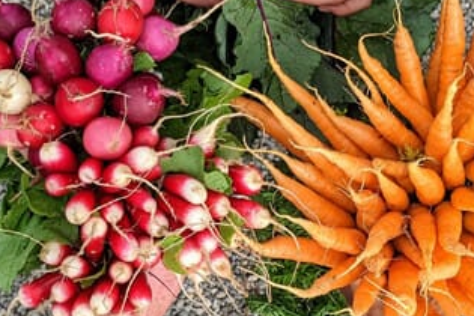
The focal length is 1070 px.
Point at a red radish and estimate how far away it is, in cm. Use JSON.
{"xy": [142, 98], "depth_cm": 80.6}
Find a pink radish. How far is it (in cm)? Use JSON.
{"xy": [79, 101], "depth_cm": 78.4}
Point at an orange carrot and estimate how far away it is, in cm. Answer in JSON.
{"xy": [295, 250], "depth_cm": 97.1}
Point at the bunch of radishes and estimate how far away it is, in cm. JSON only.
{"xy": [103, 140], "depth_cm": 79.2}
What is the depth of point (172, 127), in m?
0.87
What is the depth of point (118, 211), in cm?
81.0
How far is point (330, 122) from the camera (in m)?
0.96
